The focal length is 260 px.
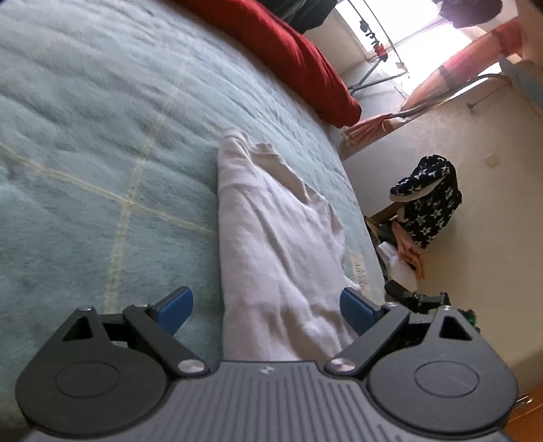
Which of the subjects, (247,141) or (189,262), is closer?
(189,262)

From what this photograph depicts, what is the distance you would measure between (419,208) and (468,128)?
83.9cm

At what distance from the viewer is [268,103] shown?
0.484 m

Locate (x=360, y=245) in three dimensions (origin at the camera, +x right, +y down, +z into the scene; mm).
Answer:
(189, 51, 522)

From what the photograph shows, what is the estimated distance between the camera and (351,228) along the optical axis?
0.522 meters

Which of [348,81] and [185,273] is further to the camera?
[348,81]

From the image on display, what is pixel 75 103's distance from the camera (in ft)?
0.468

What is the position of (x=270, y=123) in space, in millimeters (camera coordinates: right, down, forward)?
(-2, -176, 442)

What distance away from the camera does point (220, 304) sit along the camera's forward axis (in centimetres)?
17.9

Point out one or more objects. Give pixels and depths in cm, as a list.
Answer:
- red quilt (287, 55): 63.8 cm
- star-patterned dark garment (428, 200): 108.7 cm
- white garment (269, 232): 22.1 cm
- pale green blanket (97, 134): 15.3 cm

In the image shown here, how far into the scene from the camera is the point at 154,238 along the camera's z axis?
0.531ft

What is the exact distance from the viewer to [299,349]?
19.6 centimetres

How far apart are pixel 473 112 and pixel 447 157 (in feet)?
1.492

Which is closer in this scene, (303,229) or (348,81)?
(303,229)

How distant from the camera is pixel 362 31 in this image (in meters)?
1.864

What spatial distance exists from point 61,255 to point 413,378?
0.163 meters

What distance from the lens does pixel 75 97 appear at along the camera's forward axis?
14.4cm

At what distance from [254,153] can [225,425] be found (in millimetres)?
268
